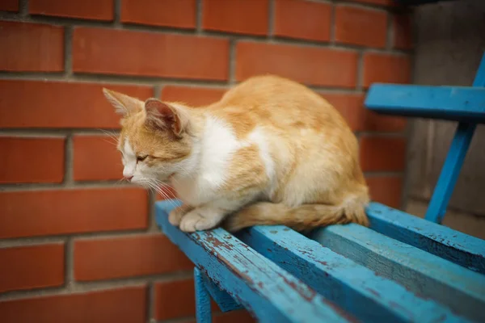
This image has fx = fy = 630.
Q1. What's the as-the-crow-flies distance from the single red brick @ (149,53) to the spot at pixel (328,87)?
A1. Roughly 33.6 centimeters

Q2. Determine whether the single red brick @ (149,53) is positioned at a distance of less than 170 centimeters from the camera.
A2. Yes

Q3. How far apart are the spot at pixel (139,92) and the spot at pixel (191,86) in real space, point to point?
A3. Roughly 8.8 centimeters

